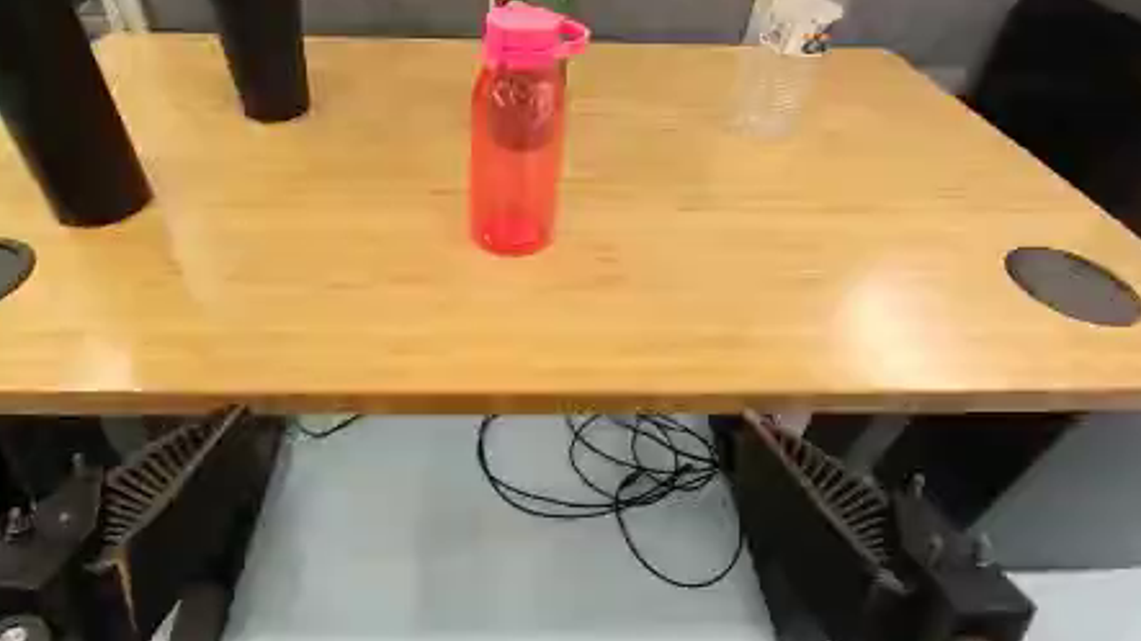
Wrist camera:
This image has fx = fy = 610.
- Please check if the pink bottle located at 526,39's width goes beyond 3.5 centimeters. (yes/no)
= Yes
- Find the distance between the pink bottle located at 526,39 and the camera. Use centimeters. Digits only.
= 37.5
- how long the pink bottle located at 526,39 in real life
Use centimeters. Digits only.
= 17.1
